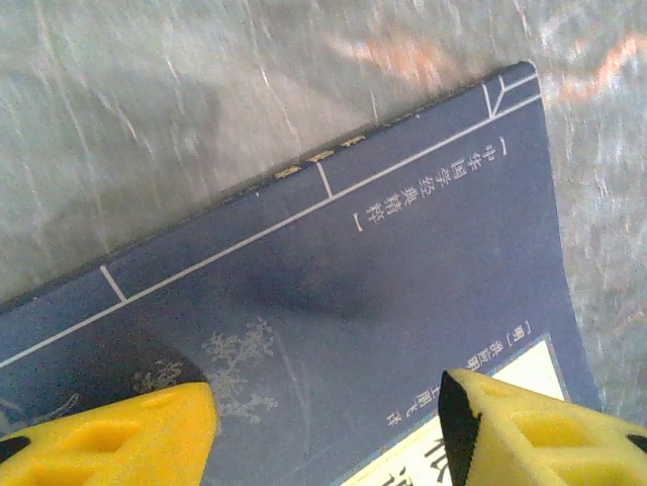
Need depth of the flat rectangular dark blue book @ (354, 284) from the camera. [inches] 4.0
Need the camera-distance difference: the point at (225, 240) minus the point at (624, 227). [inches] -2.5
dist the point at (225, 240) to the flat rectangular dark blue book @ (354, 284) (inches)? 1.4
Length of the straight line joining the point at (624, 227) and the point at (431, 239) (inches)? 3.8
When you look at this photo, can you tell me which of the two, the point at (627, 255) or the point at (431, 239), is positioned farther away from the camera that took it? point at (627, 255)
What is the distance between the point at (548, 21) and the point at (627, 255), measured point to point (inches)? 3.9
